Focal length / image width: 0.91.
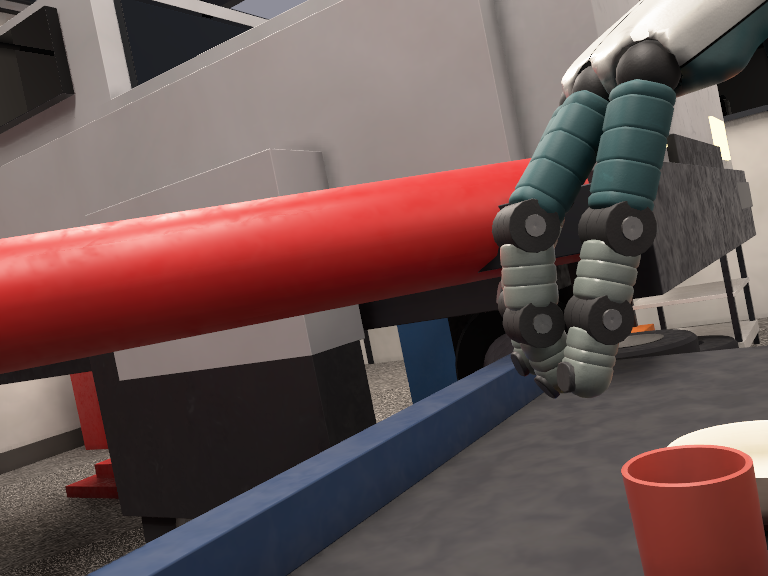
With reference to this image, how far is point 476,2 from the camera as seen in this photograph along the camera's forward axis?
1230mm

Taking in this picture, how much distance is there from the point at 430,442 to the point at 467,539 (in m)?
0.212

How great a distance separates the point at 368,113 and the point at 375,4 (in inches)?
7.99

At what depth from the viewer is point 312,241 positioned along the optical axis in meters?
0.943

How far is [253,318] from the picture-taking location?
967 millimetres

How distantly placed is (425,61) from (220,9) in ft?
4.656

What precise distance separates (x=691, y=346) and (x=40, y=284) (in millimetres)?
3346

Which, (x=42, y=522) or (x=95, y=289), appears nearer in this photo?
(x=95, y=289)

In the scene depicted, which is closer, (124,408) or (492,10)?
(492,10)

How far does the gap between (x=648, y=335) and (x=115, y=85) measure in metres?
3.004

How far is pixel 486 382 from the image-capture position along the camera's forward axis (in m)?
0.919

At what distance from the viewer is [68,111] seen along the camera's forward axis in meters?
2.118

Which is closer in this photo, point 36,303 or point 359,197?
point 36,303

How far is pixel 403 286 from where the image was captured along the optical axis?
101.3cm

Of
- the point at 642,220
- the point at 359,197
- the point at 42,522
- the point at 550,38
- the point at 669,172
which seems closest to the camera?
the point at 642,220

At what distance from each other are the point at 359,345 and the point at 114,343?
2.022 feet

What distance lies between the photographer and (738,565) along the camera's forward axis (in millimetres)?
368

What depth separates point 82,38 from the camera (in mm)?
2039

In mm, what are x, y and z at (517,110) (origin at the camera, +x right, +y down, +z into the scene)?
(245, -326, 1287)

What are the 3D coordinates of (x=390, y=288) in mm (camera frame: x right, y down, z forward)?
(9, 1, 1007)

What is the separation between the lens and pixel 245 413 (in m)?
1.444

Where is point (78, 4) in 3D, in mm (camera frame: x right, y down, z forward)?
(-885, -821, 2030)

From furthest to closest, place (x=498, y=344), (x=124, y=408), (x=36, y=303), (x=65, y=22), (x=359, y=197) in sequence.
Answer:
(x=498, y=344), (x=65, y=22), (x=124, y=408), (x=359, y=197), (x=36, y=303)
